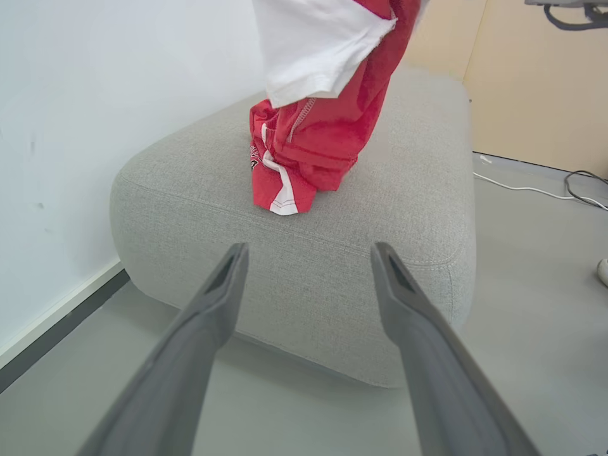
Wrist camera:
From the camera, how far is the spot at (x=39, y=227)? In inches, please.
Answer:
Its depth is about 20.2 in.
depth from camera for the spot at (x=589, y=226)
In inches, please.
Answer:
Around 39.5 in.
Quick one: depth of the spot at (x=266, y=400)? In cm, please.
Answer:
The depth is 53.1 cm.
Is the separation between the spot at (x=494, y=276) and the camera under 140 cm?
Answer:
Yes
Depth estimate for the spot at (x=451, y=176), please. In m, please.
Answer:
I'd estimate 0.478 m.
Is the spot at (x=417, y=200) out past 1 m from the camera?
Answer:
No
